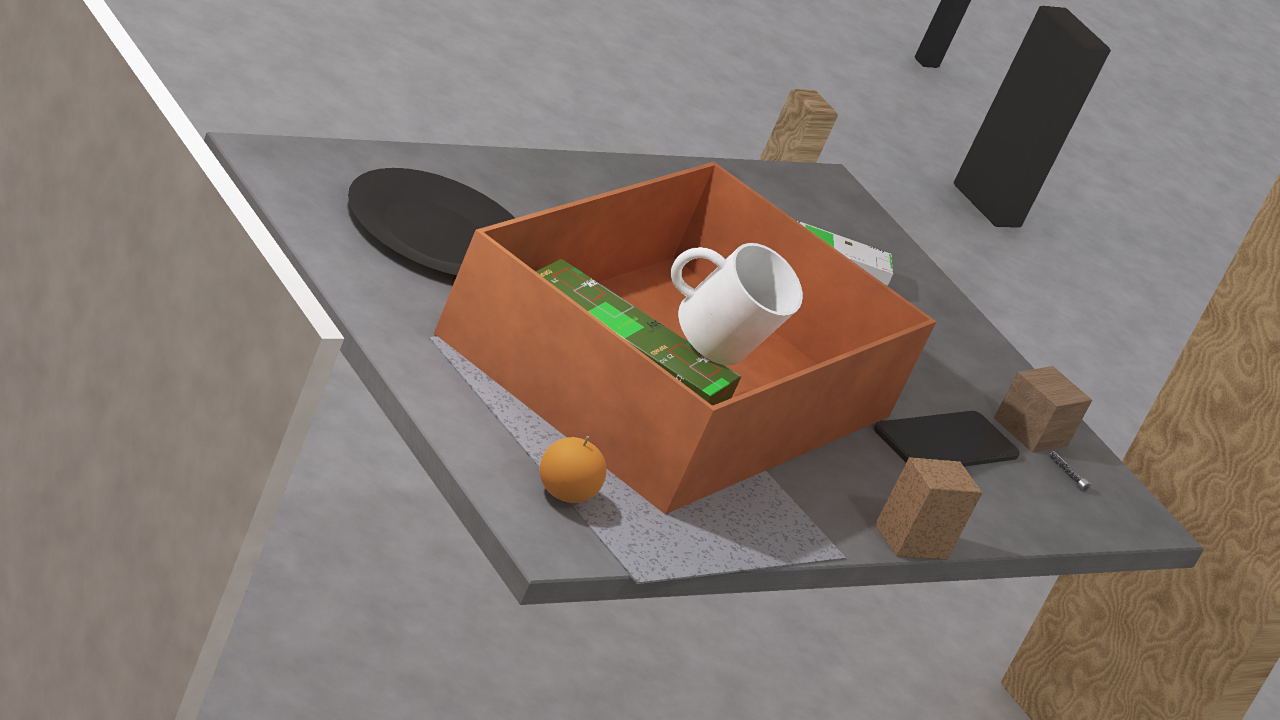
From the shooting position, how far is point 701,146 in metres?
5.675

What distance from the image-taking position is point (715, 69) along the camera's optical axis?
5.983m

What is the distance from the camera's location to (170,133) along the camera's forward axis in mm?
2586

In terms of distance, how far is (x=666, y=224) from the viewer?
3.245 meters

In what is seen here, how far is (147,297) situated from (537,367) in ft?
1.477

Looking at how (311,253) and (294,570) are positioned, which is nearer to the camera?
(311,253)

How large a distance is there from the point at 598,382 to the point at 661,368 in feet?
0.237

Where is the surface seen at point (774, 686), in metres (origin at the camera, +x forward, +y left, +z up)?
(4.321, -0.185, -0.449)

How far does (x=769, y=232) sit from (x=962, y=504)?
0.411 m

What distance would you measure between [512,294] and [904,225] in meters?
2.854

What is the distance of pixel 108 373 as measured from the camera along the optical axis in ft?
8.768

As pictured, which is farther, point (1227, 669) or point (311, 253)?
point (1227, 669)

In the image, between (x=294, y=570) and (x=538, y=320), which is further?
(x=294, y=570)

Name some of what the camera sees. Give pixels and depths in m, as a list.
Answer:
- phone [948, 438]: 3.194 m
- block [1042, 409]: 3.239 m

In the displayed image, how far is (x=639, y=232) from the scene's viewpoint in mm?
3207

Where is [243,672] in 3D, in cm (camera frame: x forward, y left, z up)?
(391.0, 49.4, -38.9)

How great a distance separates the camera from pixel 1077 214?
19.848 feet

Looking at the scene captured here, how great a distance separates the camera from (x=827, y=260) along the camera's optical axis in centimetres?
319.5
